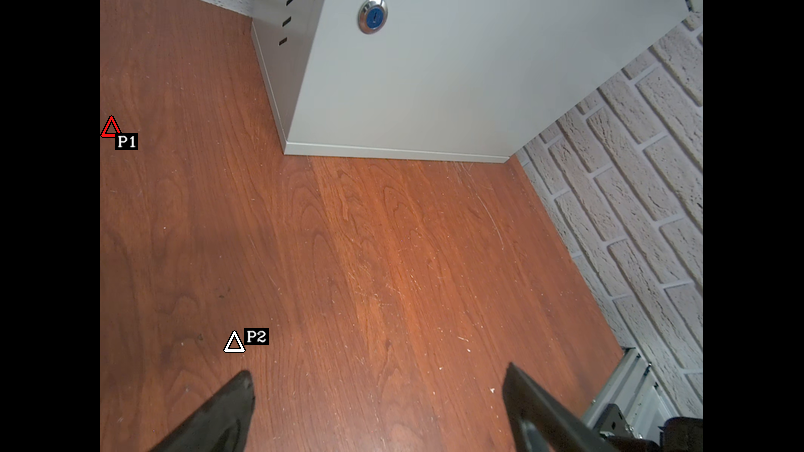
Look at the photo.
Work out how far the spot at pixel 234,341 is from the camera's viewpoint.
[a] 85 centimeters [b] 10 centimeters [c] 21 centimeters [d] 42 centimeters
c
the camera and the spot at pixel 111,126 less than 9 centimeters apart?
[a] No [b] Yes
a
